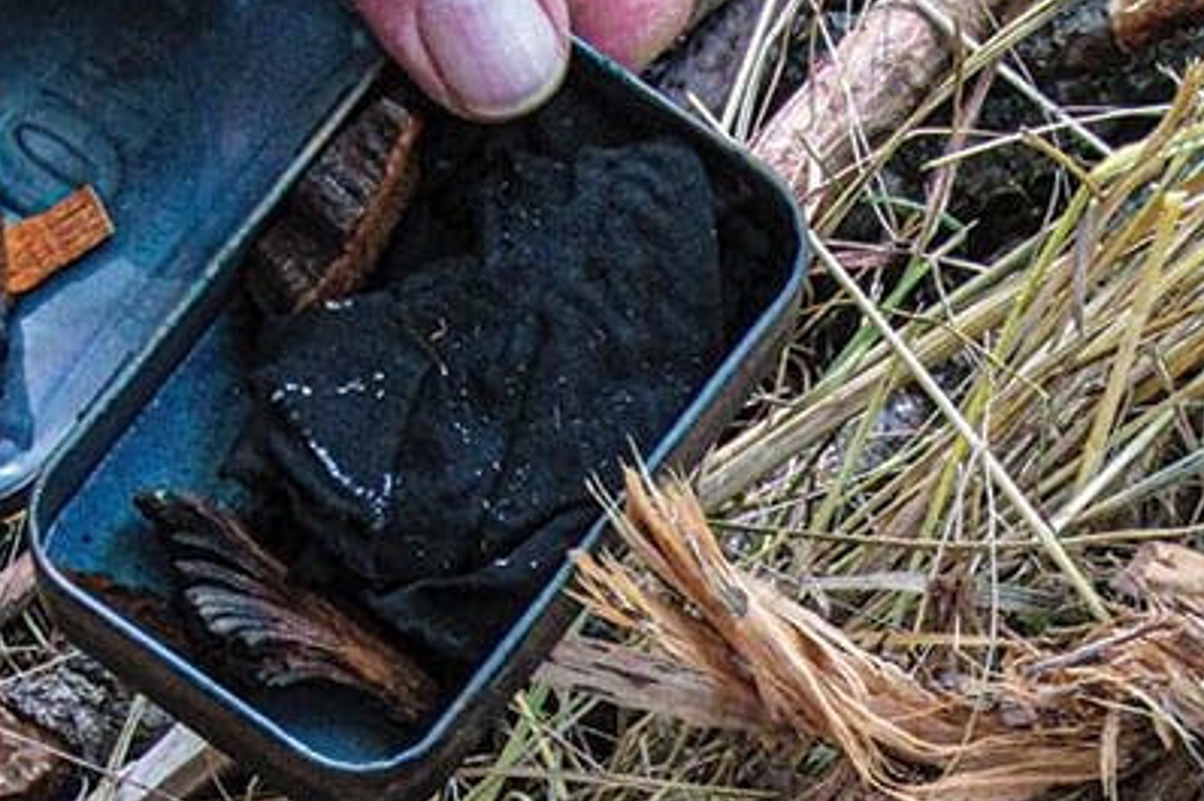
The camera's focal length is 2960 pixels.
**Question:** How far back from the lens is the charred fabric square at (x=482, y=379)? Measure in millimetres. A rough figure will do. Format: JSON
**Answer:** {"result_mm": 392}

**Question:** Give me the depth of the metal tin at (x=183, y=155). Measure in millimetres. A rough figure will do. Format: JSON
**Answer:** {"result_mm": 426}

**Question:** Could you tell me how far apart the charred fabric square at (x=482, y=379) and the metal tin at (x=183, y=155) really are? Measure in millimetres. A rough figure will do. Format: JSON
**Answer:** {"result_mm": 69}

